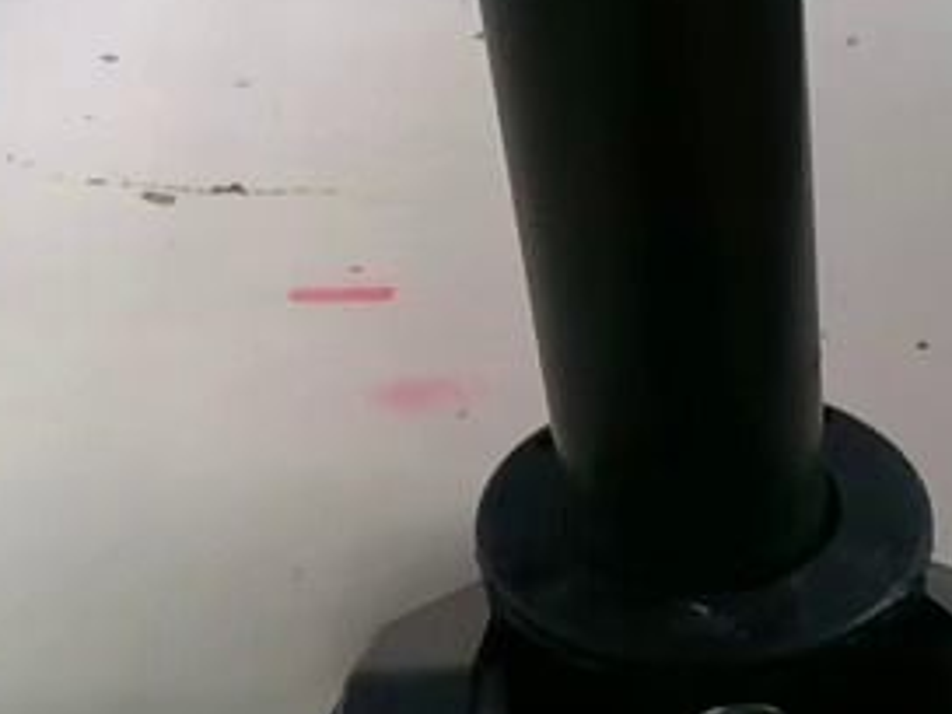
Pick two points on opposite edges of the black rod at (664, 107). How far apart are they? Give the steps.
True size ≈ 1.5 cm
Edges: (503, 117), (804, 100)
Size in pixels = √((804 − 503)² + (117 − 100)²) = 301 px
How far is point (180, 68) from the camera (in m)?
0.175
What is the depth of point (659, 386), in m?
0.072
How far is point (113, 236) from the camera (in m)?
0.150
